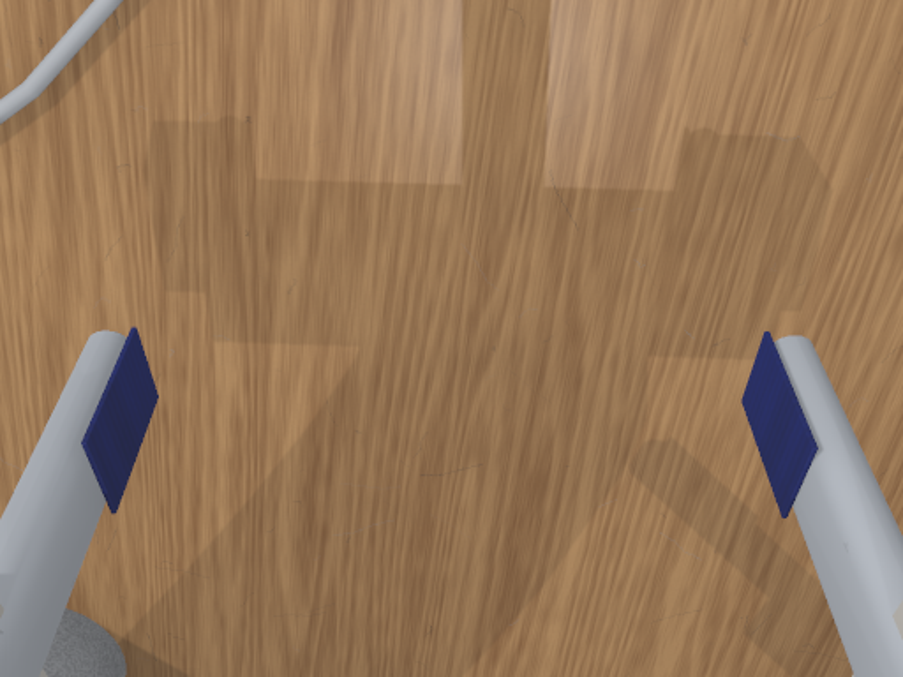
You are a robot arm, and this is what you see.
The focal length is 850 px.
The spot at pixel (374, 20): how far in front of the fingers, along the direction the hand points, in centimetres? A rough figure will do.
10 centimeters
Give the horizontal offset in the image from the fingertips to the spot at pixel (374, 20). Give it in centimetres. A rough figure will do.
Left by 2 centimeters
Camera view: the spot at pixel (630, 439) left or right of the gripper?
Right
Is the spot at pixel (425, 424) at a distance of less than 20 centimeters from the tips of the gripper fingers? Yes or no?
Yes
